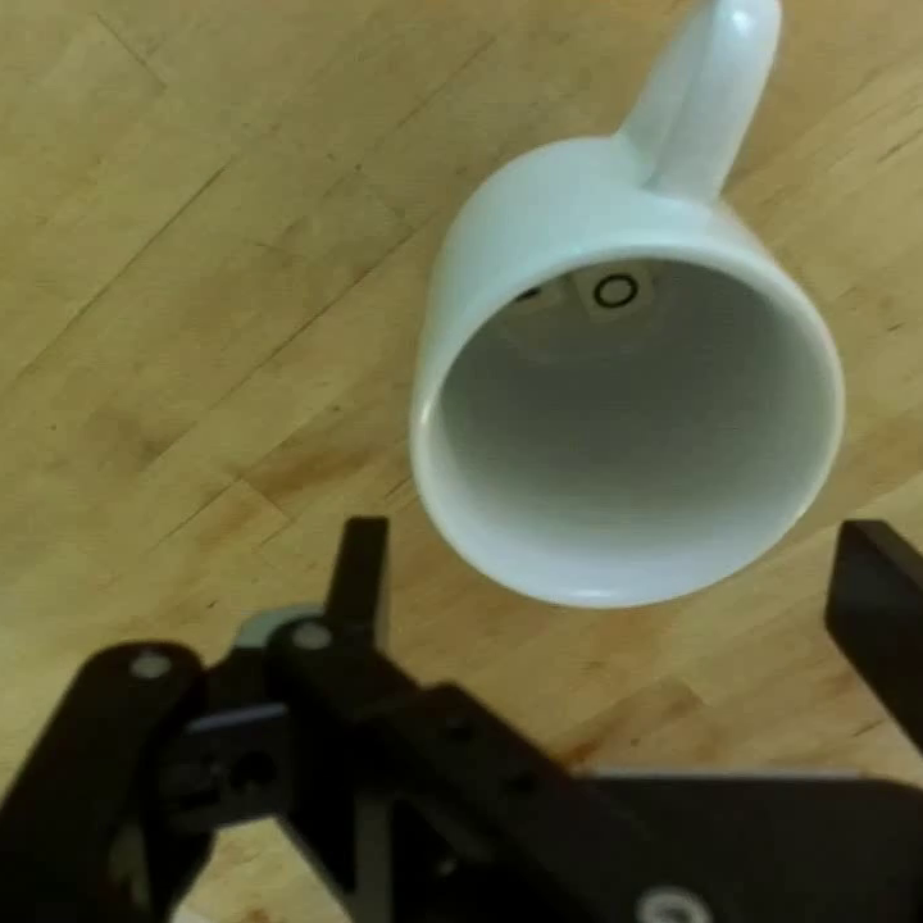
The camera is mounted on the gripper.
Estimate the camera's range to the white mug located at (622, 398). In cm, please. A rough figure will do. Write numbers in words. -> twenty-six centimetres
